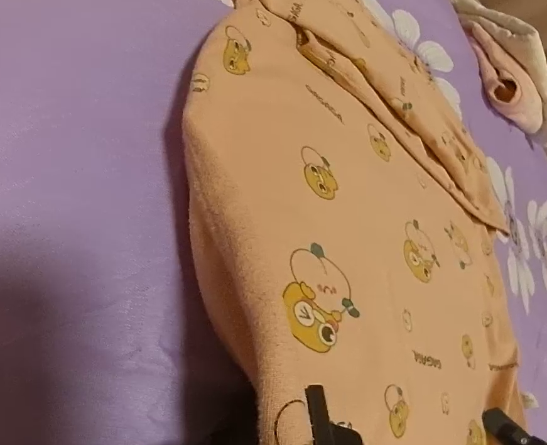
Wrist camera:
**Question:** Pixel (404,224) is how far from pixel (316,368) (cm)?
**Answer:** 13.1cm

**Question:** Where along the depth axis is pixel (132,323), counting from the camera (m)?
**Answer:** 0.099m

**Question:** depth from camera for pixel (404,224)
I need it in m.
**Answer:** 0.235m

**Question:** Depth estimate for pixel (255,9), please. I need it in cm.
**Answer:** 19.5cm

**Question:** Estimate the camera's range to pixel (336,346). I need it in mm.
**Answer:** 147mm

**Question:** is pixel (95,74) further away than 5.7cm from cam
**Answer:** yes

